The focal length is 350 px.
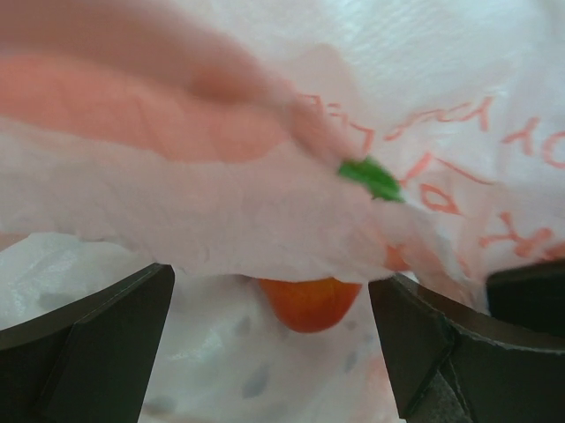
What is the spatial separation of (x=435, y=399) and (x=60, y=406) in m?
0.09

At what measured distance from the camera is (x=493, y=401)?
0.206 feet

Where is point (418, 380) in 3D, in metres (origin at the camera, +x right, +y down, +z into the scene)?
(0.037, 0.047, 0.097)

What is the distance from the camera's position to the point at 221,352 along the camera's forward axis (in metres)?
0.17

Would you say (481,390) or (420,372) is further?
(420,372)

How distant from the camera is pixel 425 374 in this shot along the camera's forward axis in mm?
91

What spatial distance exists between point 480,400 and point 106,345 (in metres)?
0.09

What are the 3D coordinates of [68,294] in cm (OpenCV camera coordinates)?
(-9.5, 3.5, 14.7)

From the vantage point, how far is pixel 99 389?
90 millimetres

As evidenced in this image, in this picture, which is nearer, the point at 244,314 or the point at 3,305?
the point at 3,305

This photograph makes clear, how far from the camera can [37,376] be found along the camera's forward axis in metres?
0.07

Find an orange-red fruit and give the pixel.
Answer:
(309,307)

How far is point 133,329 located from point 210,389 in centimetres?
7.9

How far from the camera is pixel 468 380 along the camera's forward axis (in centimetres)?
7.1

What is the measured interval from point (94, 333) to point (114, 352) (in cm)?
1.4

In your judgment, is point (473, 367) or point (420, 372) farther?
point (420, 372)

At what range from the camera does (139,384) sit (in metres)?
0.12

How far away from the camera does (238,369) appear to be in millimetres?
177
